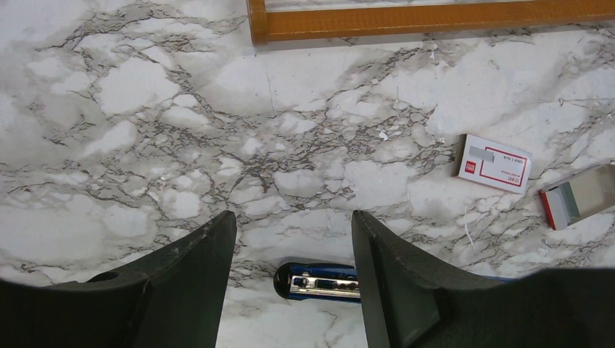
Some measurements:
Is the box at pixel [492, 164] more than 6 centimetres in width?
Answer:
no
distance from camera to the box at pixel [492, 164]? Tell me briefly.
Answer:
It's roughly 27.5 centimetres from the lens.
